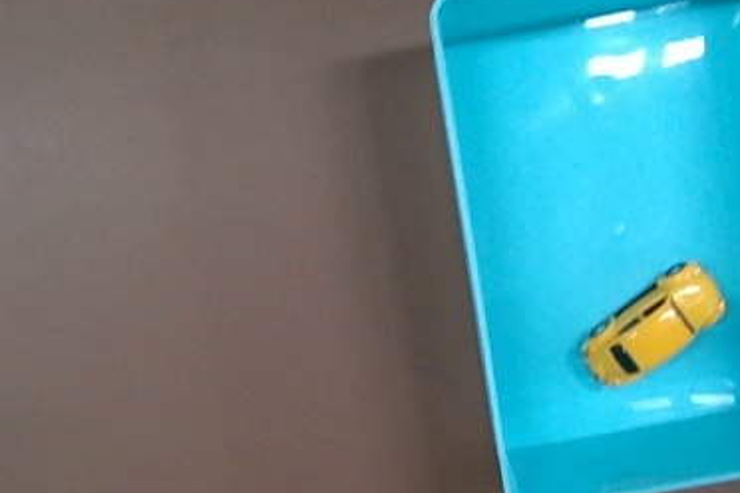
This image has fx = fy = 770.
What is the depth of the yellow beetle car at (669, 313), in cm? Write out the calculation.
Actual span: about 10.5 cm
Edge pixels: (595, 373), (713, 278)
Span in the image = sqrt((713 - 595)^2 + (373 - 278)^2) = 151 px
Depth = focal length * actual span / span in the image = 770 * 10.5 / 151 = 53.5 cm
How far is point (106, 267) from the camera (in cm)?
55.1
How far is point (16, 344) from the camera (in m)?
0.560
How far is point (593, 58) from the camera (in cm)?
53.1
